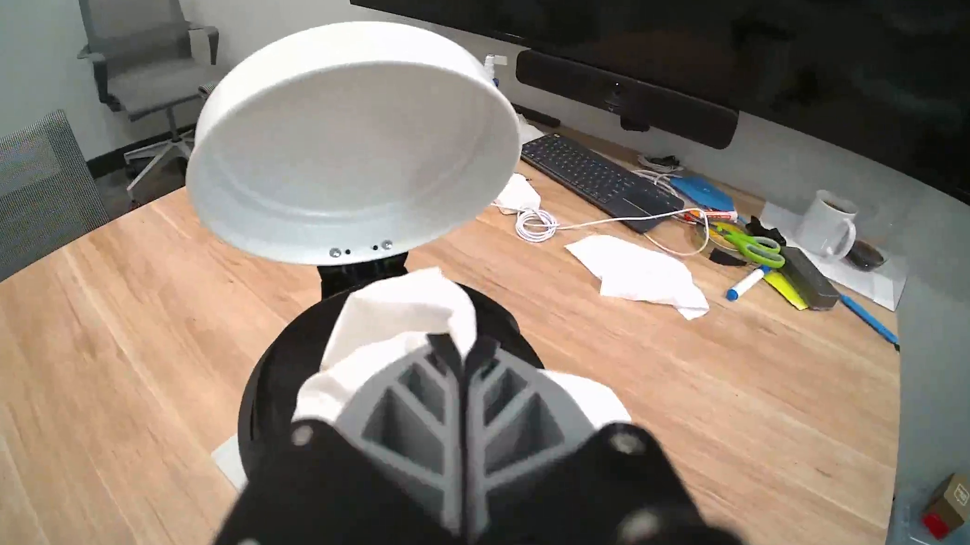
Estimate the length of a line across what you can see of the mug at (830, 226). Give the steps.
Physical size ≈ 9.7 cm
Opposite edges: (805, 214), (855, 239)
Size in the image = √((855 - 805)² + (239 - 214)²) = 56 px
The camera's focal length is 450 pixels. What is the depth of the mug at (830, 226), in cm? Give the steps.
Depth = focal length × physical size / size in the image = 450 × 9.7 / 56 = 77.9 cm
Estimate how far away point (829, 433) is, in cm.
47.5
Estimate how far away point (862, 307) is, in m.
0.661
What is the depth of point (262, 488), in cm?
6.5
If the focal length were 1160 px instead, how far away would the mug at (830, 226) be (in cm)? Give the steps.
Depth = focal length × physical size / size in the image = 1160 × 9.7 / 56 = 200.9 cm
